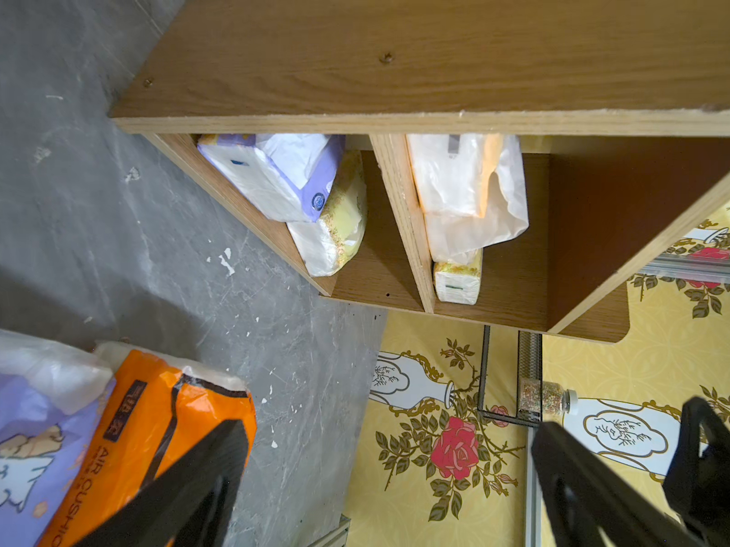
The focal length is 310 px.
Input: How far back from the lens is point (505, 269)?
a) 70 cm
b) 23 cm
c) 40 cm
d) 13 cm
Output: c)
Input: How far back from the lens is point (539, 55)?
a) 19 cm
b) 28 cm
c) 12 cm
d) 42 cm
Output: c)
Input: How far back from the lens is point (26, 340)?
a) 14 cm
b) 3 cm
c) 4 cm
d) 8 cm
Output: a)
Input: How far back from the lens is point (429, 105)?
a) 28 cm
b) 13 cm
Output: b)
Input: How far back from the lens is point (168, 274)?
a) 24 cm
b) 11 cm
Output: a)
